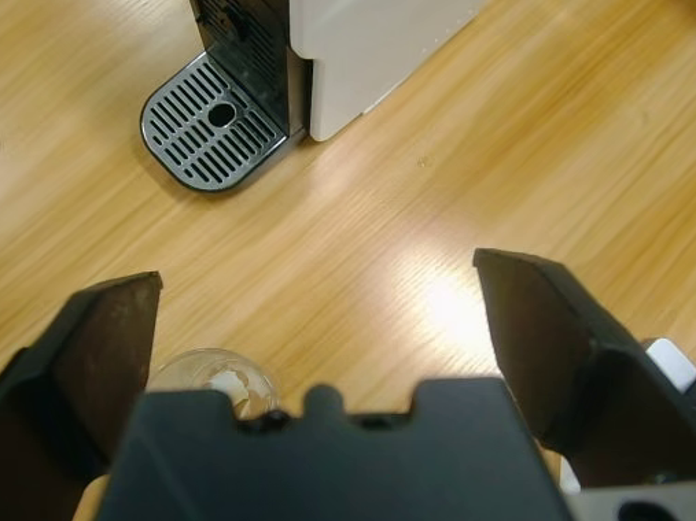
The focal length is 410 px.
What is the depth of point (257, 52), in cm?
22.0
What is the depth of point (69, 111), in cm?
29.5
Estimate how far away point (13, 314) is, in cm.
27.9
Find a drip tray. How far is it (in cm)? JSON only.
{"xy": [210, 133], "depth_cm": 27.4}
